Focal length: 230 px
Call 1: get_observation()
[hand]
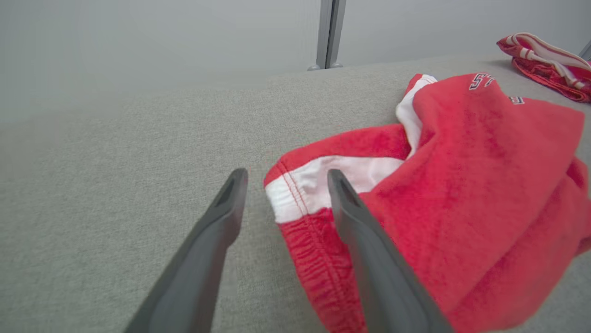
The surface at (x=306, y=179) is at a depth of 124 mm.
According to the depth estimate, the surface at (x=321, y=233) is 112 mm from the camera.
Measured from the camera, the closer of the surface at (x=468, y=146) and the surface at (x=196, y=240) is the surface at (x=196, y=240).
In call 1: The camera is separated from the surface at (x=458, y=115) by 165 mm.
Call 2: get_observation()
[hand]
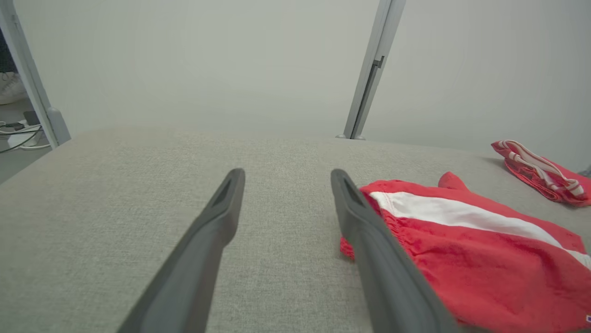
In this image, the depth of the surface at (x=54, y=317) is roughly 160 mm.
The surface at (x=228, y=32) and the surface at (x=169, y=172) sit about 469 mm from each other.
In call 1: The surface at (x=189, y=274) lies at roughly 59 mm from the camera.
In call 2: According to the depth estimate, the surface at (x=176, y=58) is 646 mm from the camera.
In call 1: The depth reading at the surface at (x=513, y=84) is 321 mm.
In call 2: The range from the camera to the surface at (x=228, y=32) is 614 mm.
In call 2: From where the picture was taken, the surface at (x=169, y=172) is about 315 mm away.
